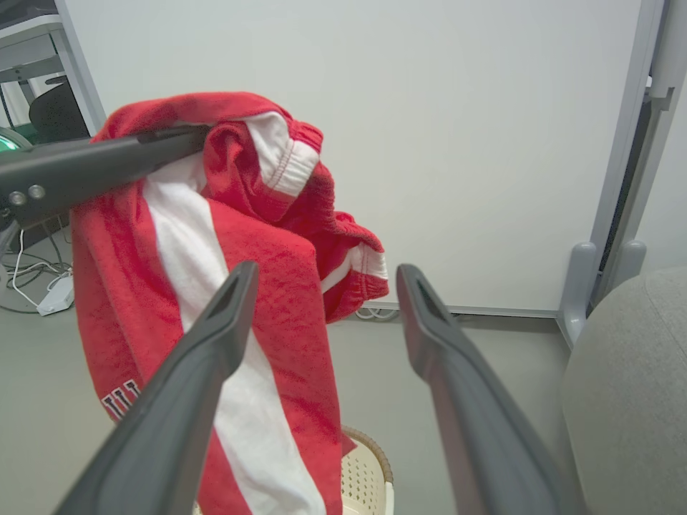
Find the depth of the surface at x=585, y=101.
A) 30.6 cm
B) 94.4 cm
C) 53.7 cm
D) 17.4 cm
C
Is the separation between the surface at x=434, y=137 and the camera under 120 cm?
A) Yes
B) No
A
How much distance separates the camera from the surface at x=344, y=79?
A) 59.0 cm
B) 126.6 cm
A
